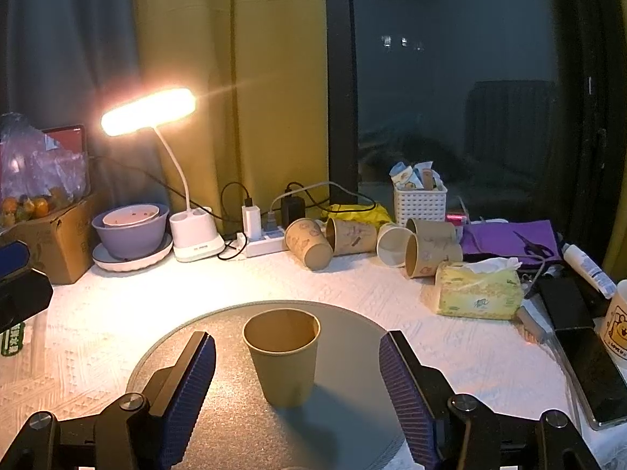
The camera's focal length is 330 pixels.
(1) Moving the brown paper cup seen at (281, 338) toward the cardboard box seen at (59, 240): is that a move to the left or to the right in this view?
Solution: left
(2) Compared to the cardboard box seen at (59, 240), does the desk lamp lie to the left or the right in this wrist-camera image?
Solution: right
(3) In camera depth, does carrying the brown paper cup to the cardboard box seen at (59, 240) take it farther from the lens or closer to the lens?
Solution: farther
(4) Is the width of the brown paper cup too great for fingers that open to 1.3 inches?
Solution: yep
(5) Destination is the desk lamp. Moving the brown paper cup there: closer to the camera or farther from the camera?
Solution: farther
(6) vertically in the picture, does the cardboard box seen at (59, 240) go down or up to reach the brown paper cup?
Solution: down
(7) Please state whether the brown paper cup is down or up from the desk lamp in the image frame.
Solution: down
